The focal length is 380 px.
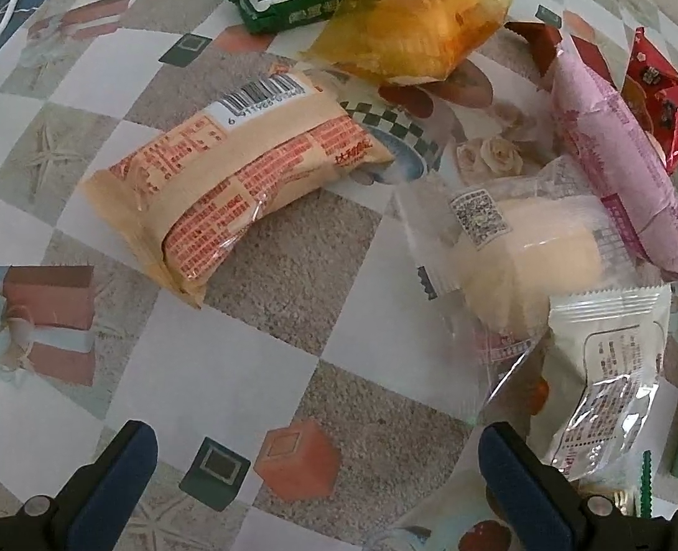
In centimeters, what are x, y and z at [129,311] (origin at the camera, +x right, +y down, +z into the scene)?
(-8.3, 1.3, 13.5)

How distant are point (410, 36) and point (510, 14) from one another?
0.142 m

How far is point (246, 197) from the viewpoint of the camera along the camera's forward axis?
0.367 ft

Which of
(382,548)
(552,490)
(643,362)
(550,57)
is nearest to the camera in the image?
(552,490)

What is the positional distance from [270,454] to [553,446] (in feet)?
0.340

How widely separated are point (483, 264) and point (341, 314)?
0.182ft

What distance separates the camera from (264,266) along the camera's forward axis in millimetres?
143

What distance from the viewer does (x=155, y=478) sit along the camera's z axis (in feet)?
0.393

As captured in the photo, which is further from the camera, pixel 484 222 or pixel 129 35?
pixel 129 35

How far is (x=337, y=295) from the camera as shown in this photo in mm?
143

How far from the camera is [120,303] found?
0.445 ft

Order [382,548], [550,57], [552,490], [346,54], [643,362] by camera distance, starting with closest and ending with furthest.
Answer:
[552,490] → [643,362] → [382,548] → [346,54] → [550,57]

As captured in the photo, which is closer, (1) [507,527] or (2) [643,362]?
(2) [643,362]

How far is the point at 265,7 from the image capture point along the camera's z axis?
0.150m

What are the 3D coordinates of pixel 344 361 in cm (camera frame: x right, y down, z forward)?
(0.2, 3.1, 13.8)

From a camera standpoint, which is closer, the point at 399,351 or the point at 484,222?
the point at 484,222

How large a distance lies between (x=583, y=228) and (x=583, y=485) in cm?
11.9

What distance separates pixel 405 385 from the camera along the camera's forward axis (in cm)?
13.7

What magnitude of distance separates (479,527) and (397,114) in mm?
184

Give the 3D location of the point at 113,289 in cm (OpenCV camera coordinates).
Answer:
(-9.1, 0.4, 13.7)

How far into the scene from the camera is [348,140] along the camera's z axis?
0.431 ft

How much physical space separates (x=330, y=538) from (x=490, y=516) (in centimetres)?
6.8

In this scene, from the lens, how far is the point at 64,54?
165 millimetres
